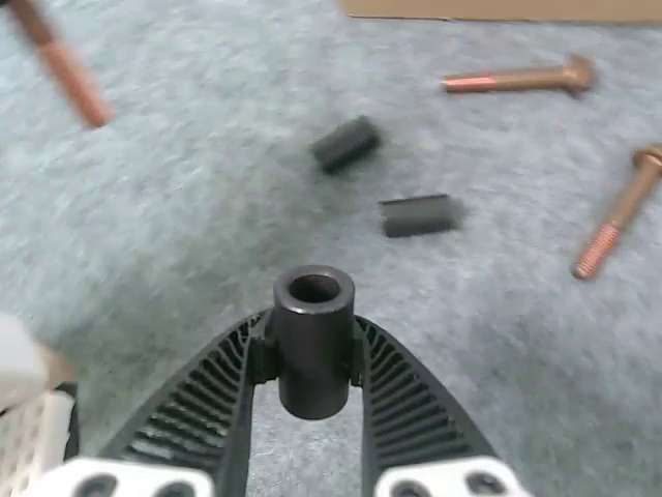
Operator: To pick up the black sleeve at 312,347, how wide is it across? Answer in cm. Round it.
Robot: ~2 cm
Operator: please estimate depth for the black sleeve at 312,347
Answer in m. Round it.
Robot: ~0.11 m
